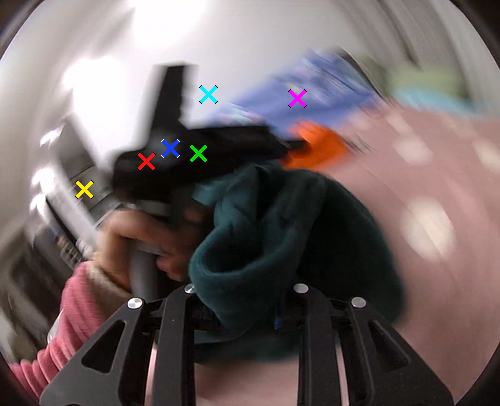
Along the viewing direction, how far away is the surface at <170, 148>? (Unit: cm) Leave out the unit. 9.6
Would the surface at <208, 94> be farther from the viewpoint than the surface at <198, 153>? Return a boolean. true
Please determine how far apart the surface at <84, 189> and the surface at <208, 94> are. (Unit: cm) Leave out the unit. 318.3
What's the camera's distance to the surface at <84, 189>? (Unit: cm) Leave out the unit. 267.4
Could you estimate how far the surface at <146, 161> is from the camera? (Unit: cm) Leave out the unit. 9.2
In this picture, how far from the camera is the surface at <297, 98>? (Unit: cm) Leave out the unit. 98.9
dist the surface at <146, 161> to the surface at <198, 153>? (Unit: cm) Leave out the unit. 2.9
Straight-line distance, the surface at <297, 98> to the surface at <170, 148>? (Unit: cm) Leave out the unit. 112.6
